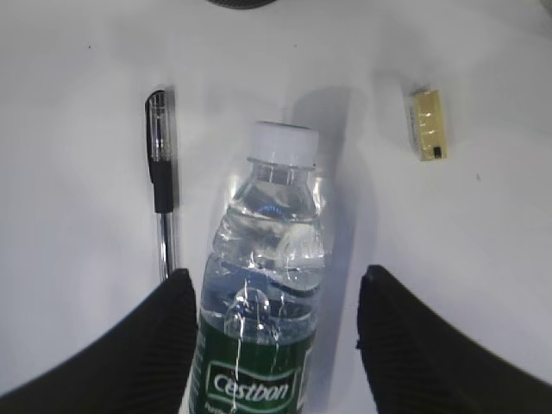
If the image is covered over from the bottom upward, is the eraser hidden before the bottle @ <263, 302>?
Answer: no
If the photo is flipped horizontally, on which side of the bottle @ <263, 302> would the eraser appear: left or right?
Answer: left
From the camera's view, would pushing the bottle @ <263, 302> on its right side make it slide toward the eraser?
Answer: no
